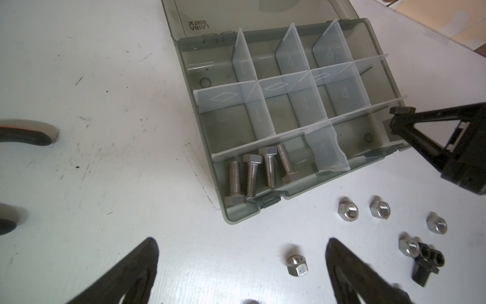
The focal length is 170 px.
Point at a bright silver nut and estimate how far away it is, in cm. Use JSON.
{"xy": [348, 211], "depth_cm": 24.7}
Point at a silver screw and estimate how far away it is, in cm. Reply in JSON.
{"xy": [254, 159], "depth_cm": 20.5}
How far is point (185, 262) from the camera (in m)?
0.19
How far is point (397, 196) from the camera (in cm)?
27.8
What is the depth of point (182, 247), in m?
0.20
